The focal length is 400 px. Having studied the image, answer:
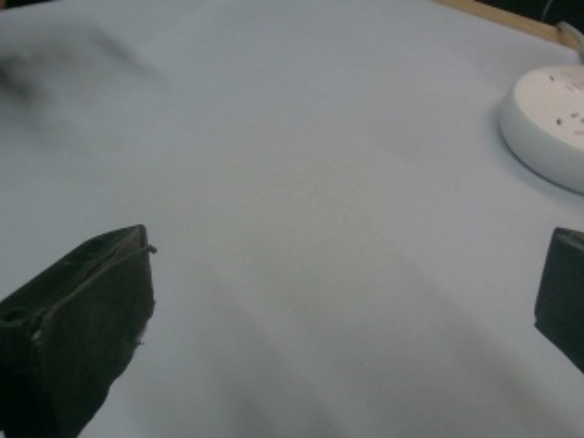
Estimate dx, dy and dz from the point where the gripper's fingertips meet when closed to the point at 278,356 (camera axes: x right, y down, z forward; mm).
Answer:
(-17, 51, 53)

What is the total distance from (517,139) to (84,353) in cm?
26.2

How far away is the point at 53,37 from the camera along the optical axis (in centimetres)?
38.5

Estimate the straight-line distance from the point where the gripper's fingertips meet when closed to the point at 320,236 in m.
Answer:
0.098

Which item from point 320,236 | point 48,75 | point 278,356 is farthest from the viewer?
point 48,75

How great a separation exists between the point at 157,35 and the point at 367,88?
21.8cm

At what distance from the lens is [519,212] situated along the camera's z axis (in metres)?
0.220

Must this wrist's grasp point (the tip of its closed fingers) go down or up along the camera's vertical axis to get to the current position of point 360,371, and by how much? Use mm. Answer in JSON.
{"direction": "down", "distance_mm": 55}

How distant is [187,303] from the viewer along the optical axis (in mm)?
183

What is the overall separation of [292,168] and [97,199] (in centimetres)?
11.6

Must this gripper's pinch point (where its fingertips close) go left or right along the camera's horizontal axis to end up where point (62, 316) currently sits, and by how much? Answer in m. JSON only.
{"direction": "left", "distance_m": 0.047}

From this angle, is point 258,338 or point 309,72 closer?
point 258,338

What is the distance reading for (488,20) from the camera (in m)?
0.409

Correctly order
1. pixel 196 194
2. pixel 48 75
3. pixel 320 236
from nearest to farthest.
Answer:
1. pixel 320 236
2. pixel 196 194
3. pixel 48 75

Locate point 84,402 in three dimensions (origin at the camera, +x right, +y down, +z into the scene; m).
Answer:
(-0.034, 0.030, 0.065)

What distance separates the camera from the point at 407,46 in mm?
369

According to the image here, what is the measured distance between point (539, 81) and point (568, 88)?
0.060ft

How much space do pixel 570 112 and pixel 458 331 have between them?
6.46 inches

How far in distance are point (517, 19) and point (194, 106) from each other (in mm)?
404

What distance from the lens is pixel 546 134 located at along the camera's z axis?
224 mm

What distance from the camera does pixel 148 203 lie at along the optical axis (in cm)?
22.8

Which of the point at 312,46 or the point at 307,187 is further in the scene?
the point at 312,46

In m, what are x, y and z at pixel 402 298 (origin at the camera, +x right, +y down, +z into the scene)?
(0.051, 0.037, 0.183)

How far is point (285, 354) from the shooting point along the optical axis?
0.165m

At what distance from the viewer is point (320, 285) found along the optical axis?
0.189 meters

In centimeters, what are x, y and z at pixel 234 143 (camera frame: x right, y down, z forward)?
(-3.8, -5.1, 26.8)

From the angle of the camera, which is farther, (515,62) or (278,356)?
(515,62)
